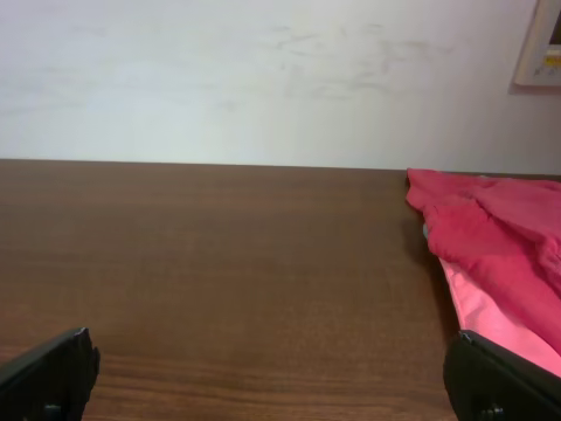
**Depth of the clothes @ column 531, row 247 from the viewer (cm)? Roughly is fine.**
Approximately 35 centimetres.

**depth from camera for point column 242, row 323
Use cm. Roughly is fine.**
Approximately 33 centimetres.

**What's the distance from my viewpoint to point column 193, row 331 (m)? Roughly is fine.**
0.32 metres.

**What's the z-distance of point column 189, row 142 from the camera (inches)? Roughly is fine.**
24 inches.

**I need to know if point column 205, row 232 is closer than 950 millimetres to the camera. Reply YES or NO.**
YES

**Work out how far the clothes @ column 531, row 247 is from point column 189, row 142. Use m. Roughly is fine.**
About 0.48 metres, straight-line.

